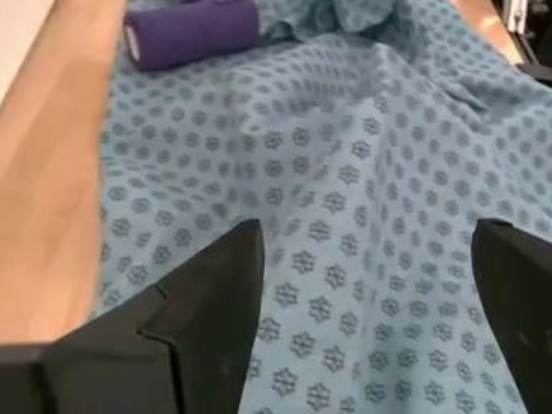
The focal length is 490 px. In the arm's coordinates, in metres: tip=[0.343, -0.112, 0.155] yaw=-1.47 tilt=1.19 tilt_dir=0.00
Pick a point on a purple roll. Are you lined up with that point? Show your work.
Purple roll: pixel (202, 29)
Spot straight below the gripper: (276, 402)
Offset right in the picture ≈ -0.074 m
Offset up in the picture ≈ 0.278 m
Picture right, in the arm's axes = (cos(yaw), sin(yaw)) = (cos(-1.47), sin(-1.47)) = (0.101, -0.995)
Picture up, in the arm's axes = (-sin(yaw), cos(yaw)) = (0.995, 0.101)
Move = offset right × picture right + offset up × picture up = -0.074 × (0.101, -0.995) + 0.278 × (0.995, 0.101) = (0.269, 0.102) m
New position = tip + move = (0.343, -0.112) + (0.269, 0.102) = (0.612, -0.010) m
Distance to move = √(0.269² + 0.102²) = 0.288 m
Lined up (within 0.02 m)? 0.288 ≥ 0.02, so no
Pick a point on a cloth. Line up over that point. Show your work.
Cloth: pixel (366, 134)
Spot straight below the gripper: (276, 402)
Offset right in the picture ≈ 0.029 m
Offset up in the picture ≈ 0.113 m
Picture right, in the arm's axes = (cos(yaw), sin(yaw)) = (cos(-1.47), sin(-1.47)) = (0.101, -0.995)
Picture up, in the arm's axes = (-sin(yaw), cos(yaw)) = (0.995, 0.101)
Move = offset right × picture right + offset up × picture up = 0.029 × (0.101, -0.995) + 0.113 × (0.995, 0.101) = (0.115, -0.017) m
New position = tip + move = (0.343, -0.112) + (0.115, -0.017) = (0.458, -0.129) m
Distance to move = √(0.115² + (-0.017)²) = 0.116 m
Already lined up (within 0.02 m)? 0.116 ≥ 0.02, so no
